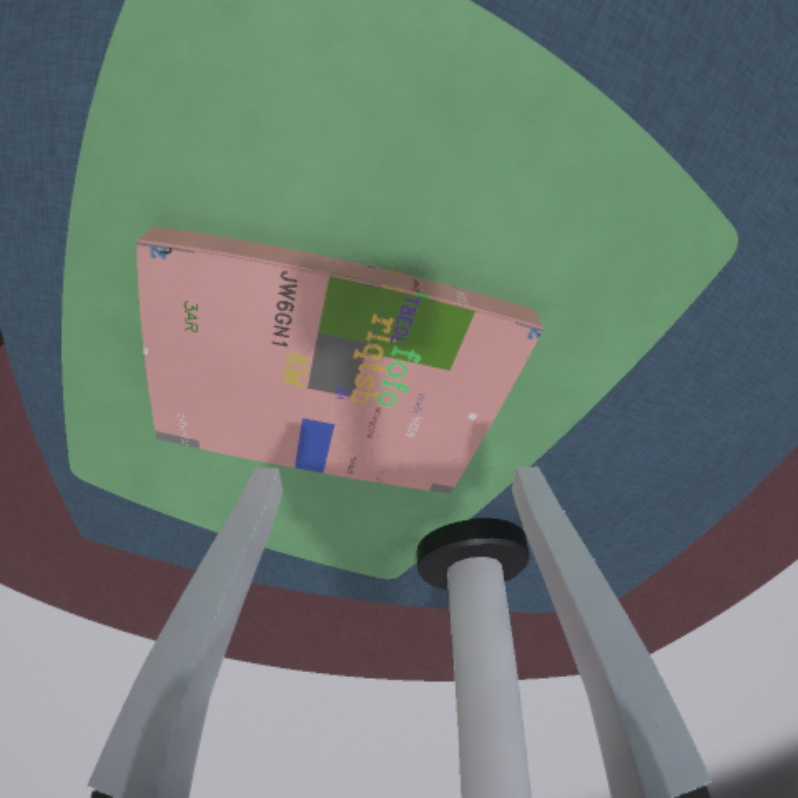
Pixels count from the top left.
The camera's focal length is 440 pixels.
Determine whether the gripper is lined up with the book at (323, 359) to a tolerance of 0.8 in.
no
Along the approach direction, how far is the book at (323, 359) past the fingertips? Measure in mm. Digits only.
62
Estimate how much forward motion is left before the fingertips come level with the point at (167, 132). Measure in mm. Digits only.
55
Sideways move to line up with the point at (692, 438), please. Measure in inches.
right 8
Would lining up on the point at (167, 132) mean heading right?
no
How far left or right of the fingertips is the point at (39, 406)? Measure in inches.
left 10
